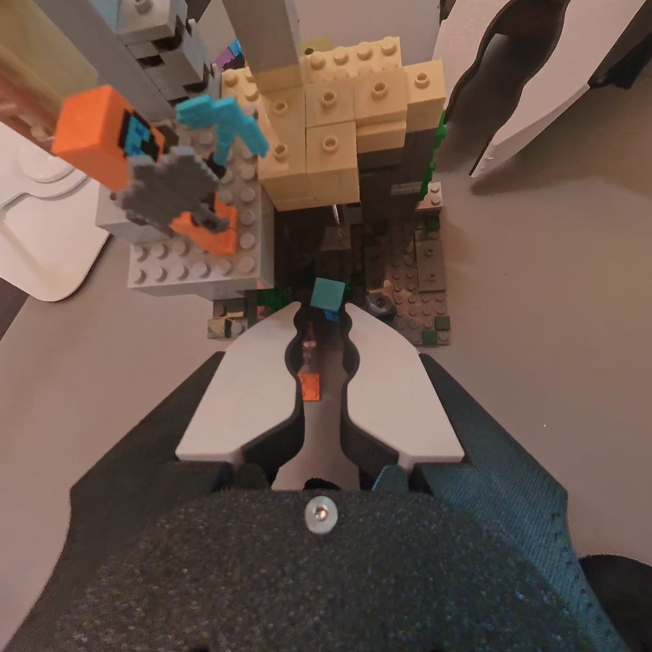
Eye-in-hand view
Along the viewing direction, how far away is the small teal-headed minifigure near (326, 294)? 130mm
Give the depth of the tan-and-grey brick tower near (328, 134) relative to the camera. 84mm
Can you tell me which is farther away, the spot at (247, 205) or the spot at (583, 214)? the spot at (583, 214)
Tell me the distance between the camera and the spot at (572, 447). 149mm
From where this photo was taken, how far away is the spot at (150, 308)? 202mm
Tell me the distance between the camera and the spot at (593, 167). 169mm
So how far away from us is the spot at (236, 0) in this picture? 70mm
